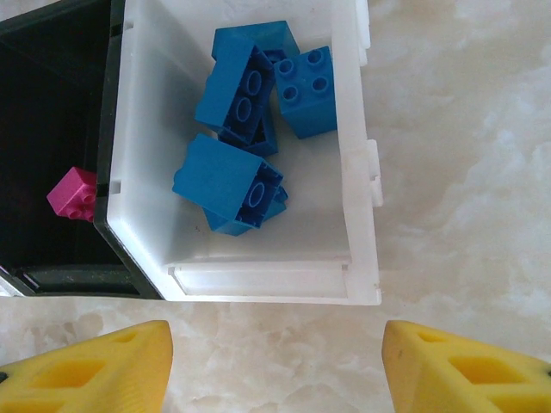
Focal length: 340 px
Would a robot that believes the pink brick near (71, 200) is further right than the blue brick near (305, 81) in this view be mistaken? Yes.
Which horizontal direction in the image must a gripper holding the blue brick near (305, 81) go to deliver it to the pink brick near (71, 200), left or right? Left.
